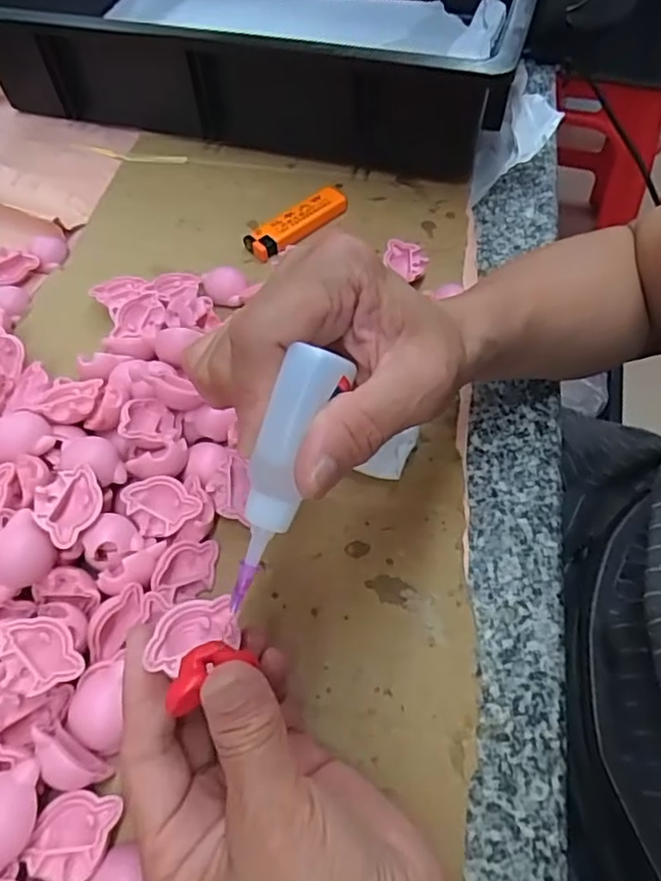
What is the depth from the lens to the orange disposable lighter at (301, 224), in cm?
44.0
